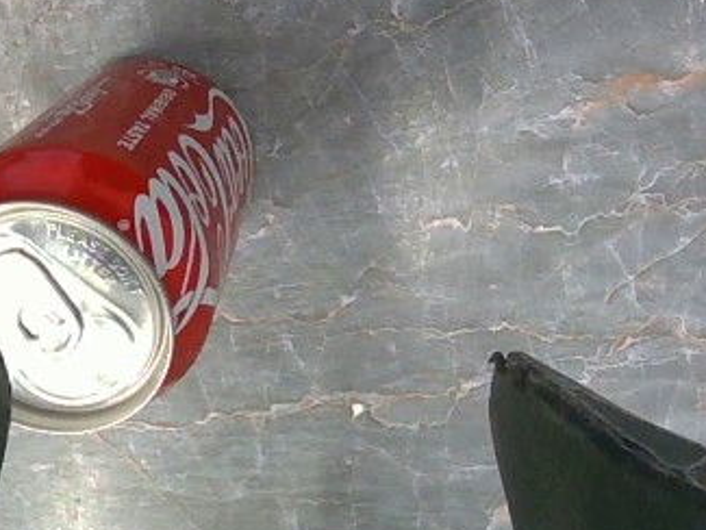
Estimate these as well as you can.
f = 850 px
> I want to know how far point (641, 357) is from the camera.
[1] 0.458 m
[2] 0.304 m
[2] 0.304 m
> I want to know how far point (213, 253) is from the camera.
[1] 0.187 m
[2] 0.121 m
[1] 0.187 m
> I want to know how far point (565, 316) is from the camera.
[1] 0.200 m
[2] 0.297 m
[2] 0.297 m
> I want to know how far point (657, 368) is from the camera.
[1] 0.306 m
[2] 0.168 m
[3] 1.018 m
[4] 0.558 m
[1] 0.306 m
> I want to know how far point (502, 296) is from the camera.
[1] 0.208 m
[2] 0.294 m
[2] 0.294 m
